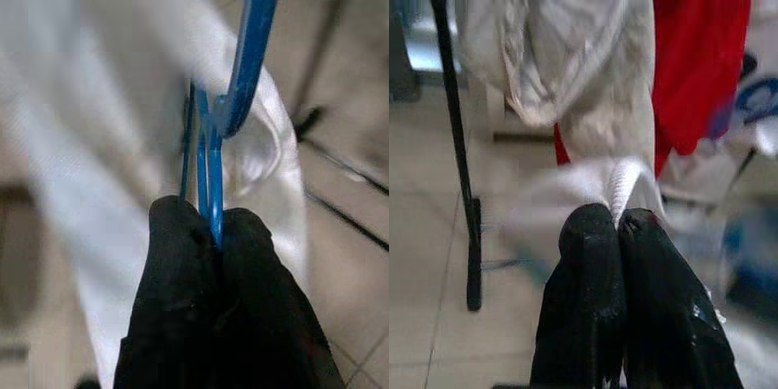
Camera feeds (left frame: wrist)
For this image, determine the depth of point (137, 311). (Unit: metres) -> 0.061 m
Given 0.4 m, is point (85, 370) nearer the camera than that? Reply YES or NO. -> NO
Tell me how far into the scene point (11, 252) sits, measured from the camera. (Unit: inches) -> 33.7 in
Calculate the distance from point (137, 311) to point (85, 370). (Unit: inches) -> 31.9 in
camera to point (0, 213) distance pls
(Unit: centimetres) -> 90.2 cm
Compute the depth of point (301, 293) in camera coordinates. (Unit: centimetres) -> 6.8 cm
